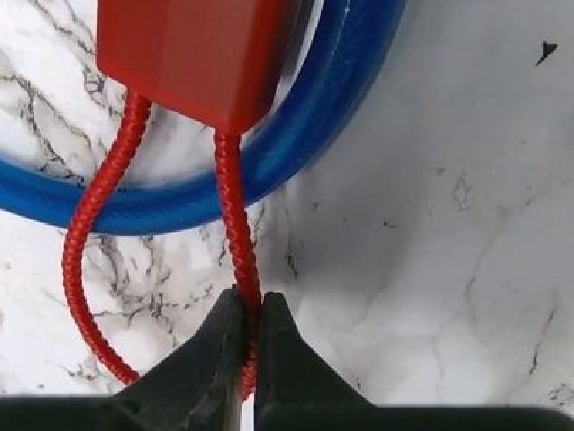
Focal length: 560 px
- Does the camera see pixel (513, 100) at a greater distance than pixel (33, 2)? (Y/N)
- N
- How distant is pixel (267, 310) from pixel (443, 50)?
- 6.5 centimetres
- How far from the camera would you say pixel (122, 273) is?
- 17.8 centimetres
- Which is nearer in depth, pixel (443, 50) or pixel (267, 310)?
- pixel (443, 50)
